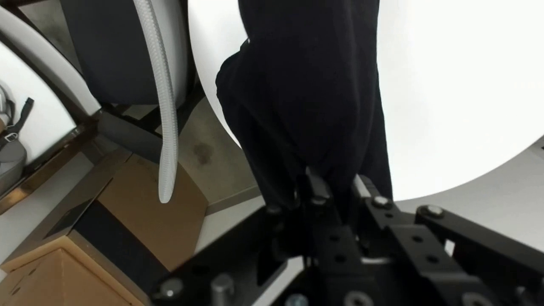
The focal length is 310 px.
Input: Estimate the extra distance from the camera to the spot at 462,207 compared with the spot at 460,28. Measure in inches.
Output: 13.3
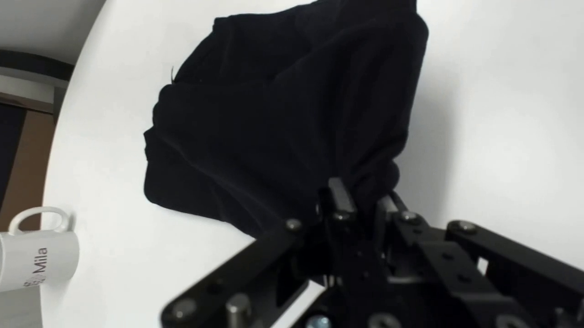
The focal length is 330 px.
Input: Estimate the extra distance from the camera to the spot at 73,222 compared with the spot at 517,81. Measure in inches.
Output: 12.9
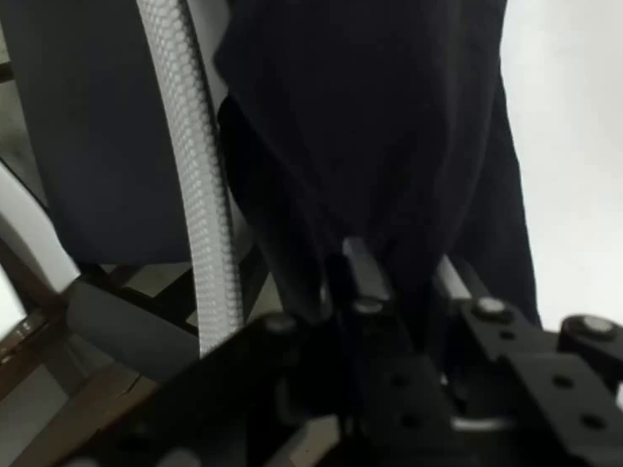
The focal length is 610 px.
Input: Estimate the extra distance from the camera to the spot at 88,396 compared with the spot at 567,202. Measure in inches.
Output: 29.1
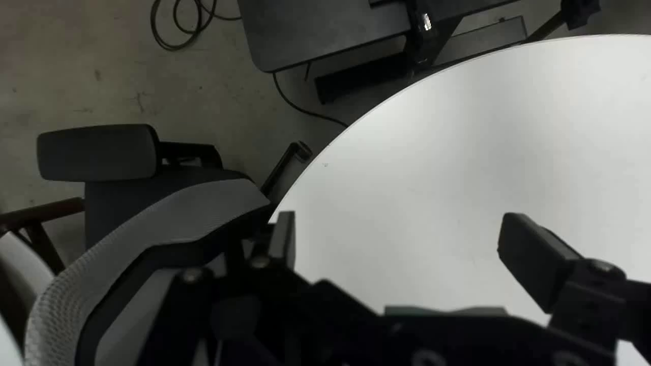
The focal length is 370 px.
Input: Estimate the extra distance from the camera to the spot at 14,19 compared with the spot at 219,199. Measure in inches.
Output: 27.8
